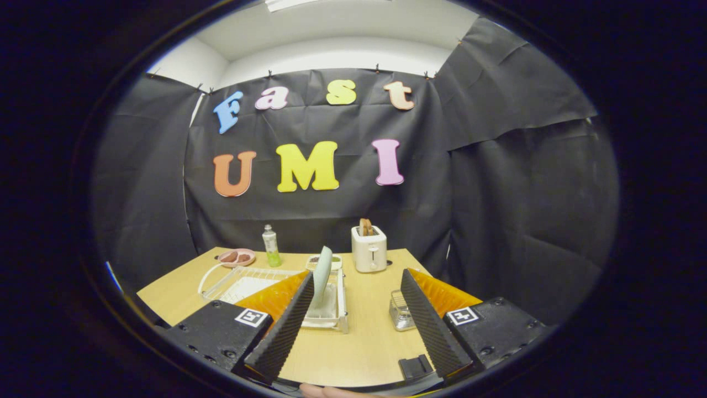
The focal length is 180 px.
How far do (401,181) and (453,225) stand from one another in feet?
1.52

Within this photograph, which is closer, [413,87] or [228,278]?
[228,278]

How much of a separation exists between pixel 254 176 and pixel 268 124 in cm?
38.4

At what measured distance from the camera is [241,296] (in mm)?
390

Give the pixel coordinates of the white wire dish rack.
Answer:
(259, 282)

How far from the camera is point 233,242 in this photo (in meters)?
0.89

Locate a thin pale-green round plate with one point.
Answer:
[322,274]

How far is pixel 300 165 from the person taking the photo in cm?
94.8

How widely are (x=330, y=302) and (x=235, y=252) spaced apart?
646mm

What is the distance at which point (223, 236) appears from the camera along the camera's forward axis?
875 mm

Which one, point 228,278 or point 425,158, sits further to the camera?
point 425,158

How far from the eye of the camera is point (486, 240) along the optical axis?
0.68 m

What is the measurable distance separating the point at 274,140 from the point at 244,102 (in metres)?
0.48

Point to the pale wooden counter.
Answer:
(364, 342)

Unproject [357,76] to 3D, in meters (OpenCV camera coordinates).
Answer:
(-0.011, -1.057, 0.953)

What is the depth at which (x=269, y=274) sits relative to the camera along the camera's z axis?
1.873 feet

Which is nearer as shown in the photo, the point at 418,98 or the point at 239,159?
the point at 239,159

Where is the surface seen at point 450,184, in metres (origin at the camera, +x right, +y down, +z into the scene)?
(0.594, -0.141, 1.040)

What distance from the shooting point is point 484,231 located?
2.283ft

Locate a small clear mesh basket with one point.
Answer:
(400, 311)

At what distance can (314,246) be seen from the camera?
38.53 inches
